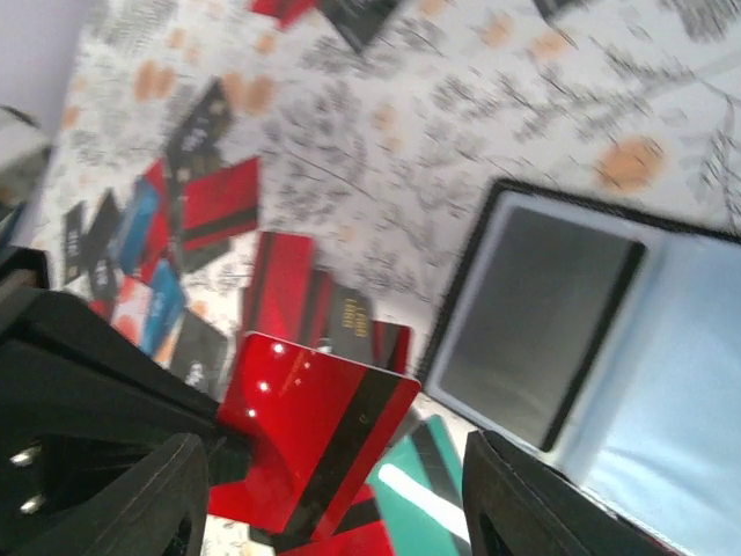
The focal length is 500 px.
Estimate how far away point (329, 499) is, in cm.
17.2
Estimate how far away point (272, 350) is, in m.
0.142
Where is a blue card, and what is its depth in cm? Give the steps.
Location: (167, 290)
Edge pixels: (158, 349), (172, 273)
Size in pixels = √((172 − 158)² + (349 − 273)²) = 77 px
True size ≈ 6.2 cm
Depth = focal length × true size ÷ size in pixels = 500 × 6.2 ÷ 77 = 40.3 cm
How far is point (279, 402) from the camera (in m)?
0.151
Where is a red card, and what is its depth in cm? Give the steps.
Location: (316, 405)
Edge pixels: (218, 417), (372, 465)
Size in pixels = √((372 − 218)² + (465 − 417)²) = 161 px
True size ≈ 5.3 cm
Depth = focal length × true size ÷ size in pixels = 500 × 5.3 ÷ 161 = 16.5 cm
